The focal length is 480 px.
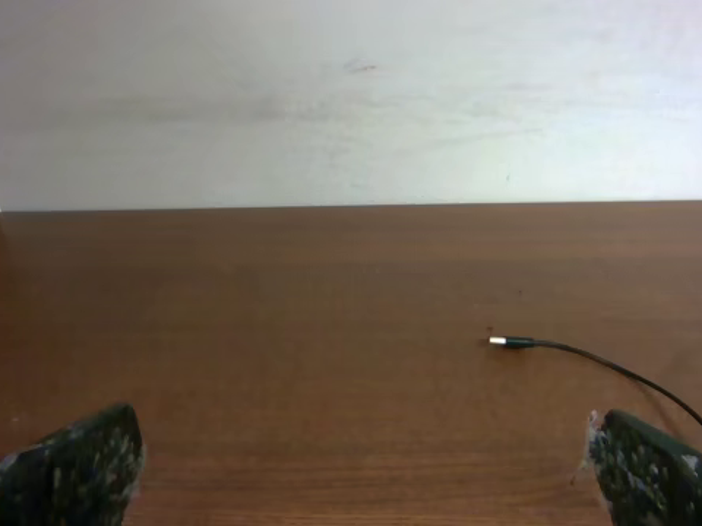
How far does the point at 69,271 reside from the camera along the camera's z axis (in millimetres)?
518

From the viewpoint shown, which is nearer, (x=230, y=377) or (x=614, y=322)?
(x=230, y=377)

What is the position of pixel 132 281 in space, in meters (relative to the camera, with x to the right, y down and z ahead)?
(-0.219, 0.018, 0.491)

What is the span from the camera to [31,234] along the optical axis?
23.91 inches

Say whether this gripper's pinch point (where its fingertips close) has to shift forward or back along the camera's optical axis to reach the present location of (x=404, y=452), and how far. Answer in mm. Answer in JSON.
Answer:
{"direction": "forward", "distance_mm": 193}

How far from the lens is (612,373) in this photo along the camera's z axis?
33.3 centimetres

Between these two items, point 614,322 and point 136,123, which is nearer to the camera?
point 614,322

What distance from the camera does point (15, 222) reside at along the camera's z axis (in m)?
0.643

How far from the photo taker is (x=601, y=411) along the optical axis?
0.996ft

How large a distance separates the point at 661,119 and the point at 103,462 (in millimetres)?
652

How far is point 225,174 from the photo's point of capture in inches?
24.60

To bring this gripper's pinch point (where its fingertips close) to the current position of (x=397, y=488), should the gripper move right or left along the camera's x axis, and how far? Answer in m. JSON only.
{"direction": "right", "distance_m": 0.021}

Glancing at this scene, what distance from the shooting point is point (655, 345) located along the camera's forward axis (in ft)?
1.163

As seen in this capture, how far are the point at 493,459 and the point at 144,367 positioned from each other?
0.869 feet

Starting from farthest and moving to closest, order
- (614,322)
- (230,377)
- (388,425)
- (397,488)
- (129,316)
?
(129,316) → (614,322) → (230,377) → (388,425) → (397,488)

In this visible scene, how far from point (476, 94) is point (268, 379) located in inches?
15.83

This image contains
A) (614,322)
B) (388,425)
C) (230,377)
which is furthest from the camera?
(614,322)

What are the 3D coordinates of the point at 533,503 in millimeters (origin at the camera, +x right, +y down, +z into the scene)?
(100, 132, 252)

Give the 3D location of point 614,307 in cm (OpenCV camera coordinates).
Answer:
(23.2, 3.9, 40.1)

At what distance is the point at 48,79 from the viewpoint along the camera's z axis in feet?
1.916

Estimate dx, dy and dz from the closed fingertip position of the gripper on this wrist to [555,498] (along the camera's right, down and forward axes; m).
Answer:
(0.108, 0.097, 0.159)

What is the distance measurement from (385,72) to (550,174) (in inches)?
9.59

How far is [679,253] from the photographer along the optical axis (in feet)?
1.552

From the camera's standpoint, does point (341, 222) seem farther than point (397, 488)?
Yes

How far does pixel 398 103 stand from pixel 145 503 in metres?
0.468

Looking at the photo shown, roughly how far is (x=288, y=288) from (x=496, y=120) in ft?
1.056

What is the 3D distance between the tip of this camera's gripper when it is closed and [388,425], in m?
0.225
